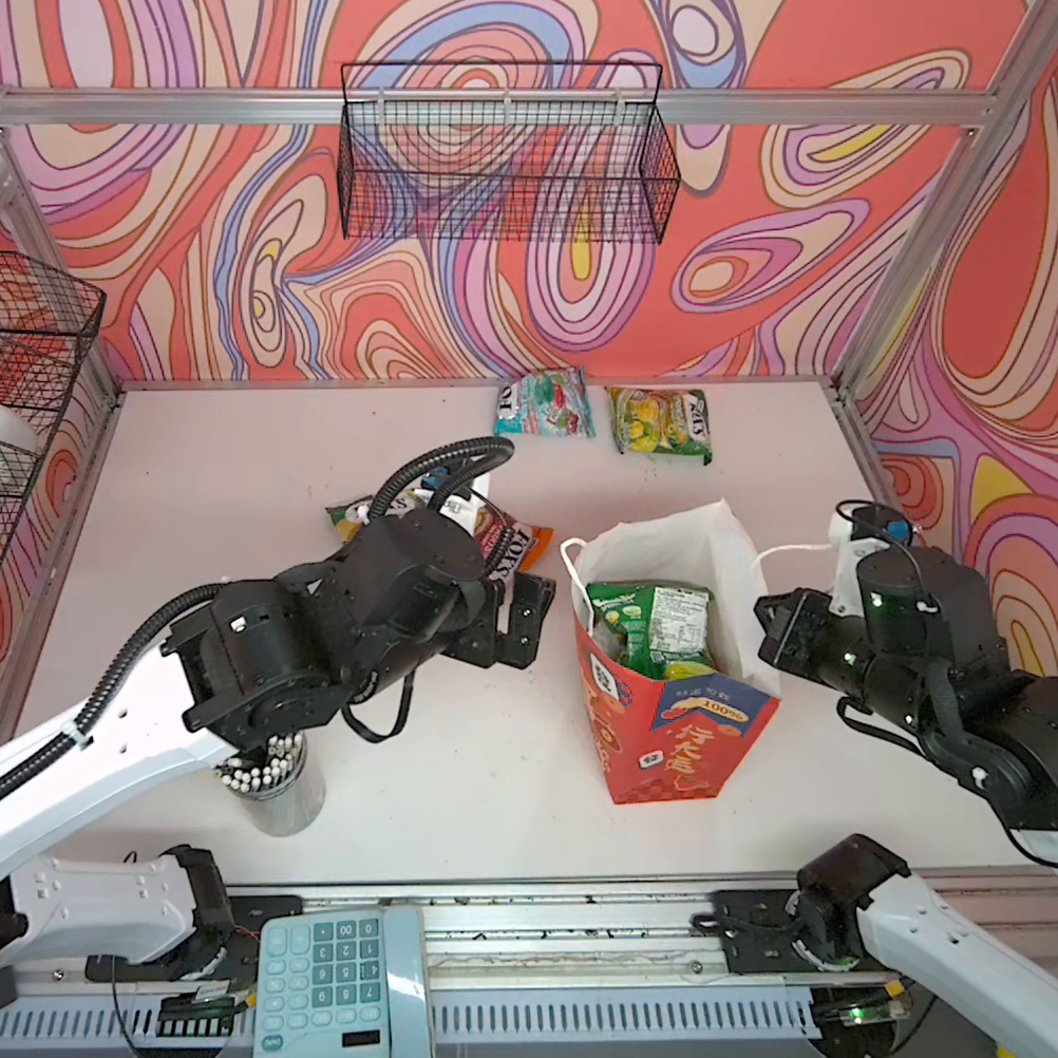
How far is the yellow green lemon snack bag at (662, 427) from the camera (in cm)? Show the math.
Actual span ~ 14.5 cm
Opposite edges: (612, 427), (712, 427)
Apparent span = 712 - 612 = 100 px
Focal length ~ 770 px
Depth = focal length * actual span / apparent span = 770 * 14.5 / 100 = 111.7 cm
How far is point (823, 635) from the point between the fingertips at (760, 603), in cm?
11.1
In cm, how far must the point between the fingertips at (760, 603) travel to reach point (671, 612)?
11.7
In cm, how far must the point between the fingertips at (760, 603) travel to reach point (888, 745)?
18.4
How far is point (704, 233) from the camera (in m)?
1.090
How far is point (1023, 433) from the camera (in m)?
0.900
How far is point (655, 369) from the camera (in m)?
1.268
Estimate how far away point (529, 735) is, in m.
0.879
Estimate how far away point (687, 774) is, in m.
0.792
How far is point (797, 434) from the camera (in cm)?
119.6
